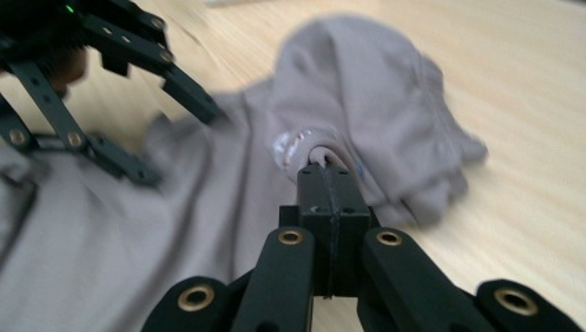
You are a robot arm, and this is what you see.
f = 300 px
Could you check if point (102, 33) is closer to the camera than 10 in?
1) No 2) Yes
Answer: 2) Yes
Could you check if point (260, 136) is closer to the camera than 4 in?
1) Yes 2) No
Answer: 2) No
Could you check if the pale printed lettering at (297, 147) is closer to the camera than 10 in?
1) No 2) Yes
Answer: 2) Yes
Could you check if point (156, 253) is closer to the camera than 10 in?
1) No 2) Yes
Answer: 2) Yes
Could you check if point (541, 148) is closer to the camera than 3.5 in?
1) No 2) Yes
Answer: 1) No
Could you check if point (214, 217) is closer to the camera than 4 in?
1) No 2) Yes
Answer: 1) No
